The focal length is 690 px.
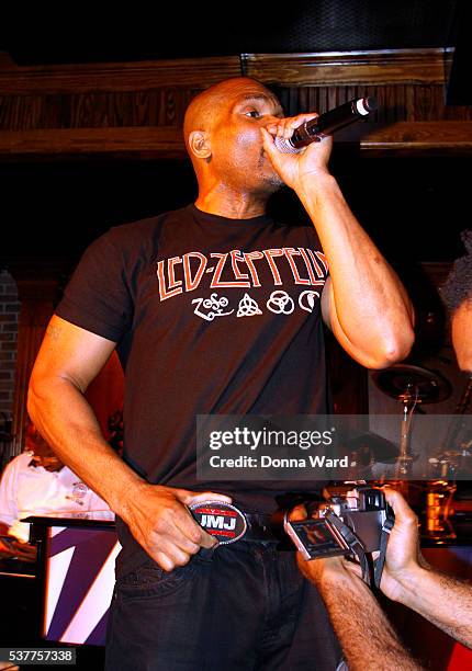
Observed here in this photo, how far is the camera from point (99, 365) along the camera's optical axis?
1.32m

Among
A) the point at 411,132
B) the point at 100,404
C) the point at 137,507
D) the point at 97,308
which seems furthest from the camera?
the point at 100,404

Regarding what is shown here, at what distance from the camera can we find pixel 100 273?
1.32 metres

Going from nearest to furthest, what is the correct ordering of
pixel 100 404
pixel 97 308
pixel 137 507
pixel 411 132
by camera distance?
pixel 137 507, pixel 97 308, pixel 411 132, pixel 100 404

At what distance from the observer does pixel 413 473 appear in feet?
11.1

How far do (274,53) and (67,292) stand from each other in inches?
108

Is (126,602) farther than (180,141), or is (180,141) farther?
(180,141)

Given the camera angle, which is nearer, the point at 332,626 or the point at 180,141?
the point at 332,626

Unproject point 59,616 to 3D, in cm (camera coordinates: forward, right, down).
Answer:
(251, -64, 103)

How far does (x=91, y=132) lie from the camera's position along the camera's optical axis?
145 inches

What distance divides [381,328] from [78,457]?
1.87 ft

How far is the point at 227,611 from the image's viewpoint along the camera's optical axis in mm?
1071

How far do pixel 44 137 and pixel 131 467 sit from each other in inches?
116

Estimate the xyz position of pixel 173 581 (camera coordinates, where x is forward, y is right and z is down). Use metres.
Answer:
(1.07, -0.10, 0.38)

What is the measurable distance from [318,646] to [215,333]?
1.80 feet

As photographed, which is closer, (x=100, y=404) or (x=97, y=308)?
(x=97, y=308)

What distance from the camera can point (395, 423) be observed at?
5.21 m

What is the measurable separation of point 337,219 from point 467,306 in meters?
0.44

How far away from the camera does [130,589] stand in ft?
3.62

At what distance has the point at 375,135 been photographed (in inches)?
140

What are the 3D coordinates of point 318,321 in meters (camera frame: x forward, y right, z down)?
(1.31, 0.16, -0.03)

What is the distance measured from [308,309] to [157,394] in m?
0.32

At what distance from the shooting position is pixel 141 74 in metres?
3.72
